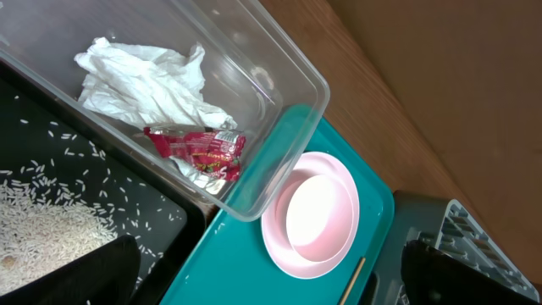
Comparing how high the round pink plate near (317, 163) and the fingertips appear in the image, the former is higher.
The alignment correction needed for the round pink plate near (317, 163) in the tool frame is 0.07 m to the right and 0.13 m down.
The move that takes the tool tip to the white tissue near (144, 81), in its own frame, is 0.13 m to the left, 0.02 m up and 0.20 m forward.
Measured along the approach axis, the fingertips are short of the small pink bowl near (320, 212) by 0.28 m.
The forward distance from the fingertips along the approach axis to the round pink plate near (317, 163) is 0.30 m.
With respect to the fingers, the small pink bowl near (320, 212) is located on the right.
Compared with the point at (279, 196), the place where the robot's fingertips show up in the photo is lower.
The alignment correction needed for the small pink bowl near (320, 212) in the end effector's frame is 0.08 m to the right and 0.20 m down.
